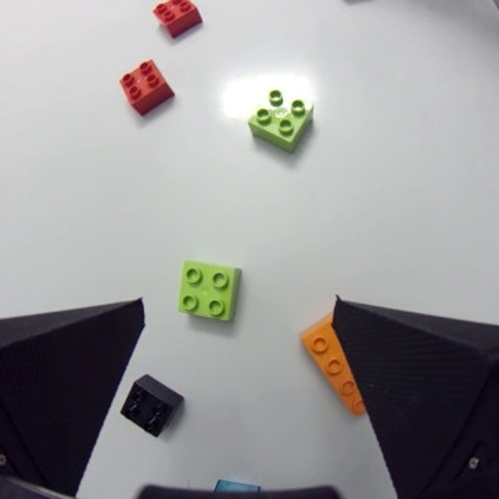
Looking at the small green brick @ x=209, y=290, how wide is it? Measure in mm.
34 millimetres
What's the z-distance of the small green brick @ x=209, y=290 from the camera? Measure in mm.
179 millimetres
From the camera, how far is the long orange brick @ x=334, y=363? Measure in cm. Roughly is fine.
16 centimetres
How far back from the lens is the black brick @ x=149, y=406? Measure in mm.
175 millimetres
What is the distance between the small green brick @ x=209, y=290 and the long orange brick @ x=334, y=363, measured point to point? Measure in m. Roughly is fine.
0.08 metres
